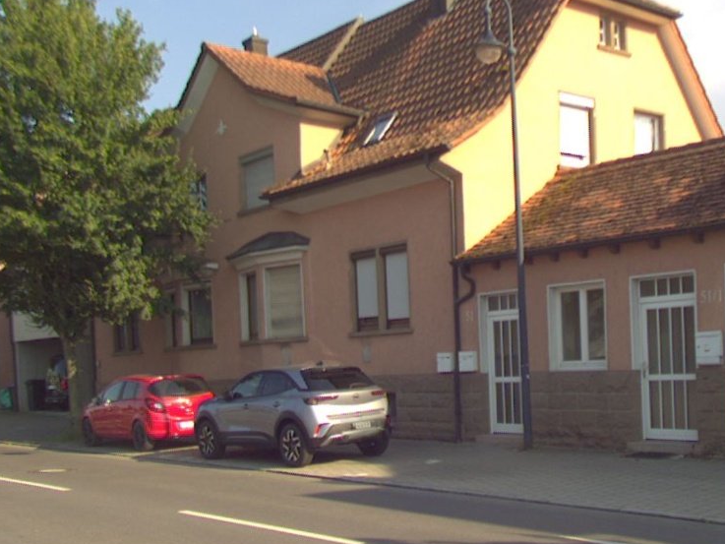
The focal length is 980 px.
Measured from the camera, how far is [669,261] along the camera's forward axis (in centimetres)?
1363

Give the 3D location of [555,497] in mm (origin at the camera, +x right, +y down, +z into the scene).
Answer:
(2202, 2487, 10911)

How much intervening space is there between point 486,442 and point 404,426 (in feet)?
7.13

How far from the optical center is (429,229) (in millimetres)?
17643

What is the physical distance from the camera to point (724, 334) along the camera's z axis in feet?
42.1

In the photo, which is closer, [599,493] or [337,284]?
[599,493]

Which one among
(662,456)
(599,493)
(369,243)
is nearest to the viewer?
(599,493)

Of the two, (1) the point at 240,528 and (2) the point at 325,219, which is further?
(2) the point at 325,219

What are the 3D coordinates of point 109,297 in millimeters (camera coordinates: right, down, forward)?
(-5599, 568, 22143)

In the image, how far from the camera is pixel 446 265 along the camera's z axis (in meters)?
17.3

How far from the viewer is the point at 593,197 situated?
53.6 ft

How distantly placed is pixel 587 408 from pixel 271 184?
10.00 metres

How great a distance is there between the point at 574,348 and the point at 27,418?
76.1 feet

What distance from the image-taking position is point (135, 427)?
1924cm

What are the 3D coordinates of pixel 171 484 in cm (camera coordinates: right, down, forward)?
(-266, 289, 1365)

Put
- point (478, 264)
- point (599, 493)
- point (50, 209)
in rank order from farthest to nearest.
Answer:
point (50, 209)
point (478, 264)
point (599, 493)

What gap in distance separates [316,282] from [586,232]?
7119 mm

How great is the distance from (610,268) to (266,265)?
29.6 ft

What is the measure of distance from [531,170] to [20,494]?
33.9 feet

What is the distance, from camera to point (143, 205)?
2105 cm

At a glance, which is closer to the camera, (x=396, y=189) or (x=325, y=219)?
(x=396, y=189)

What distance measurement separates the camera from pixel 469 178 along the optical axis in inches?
675

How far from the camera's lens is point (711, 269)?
13.1 metres
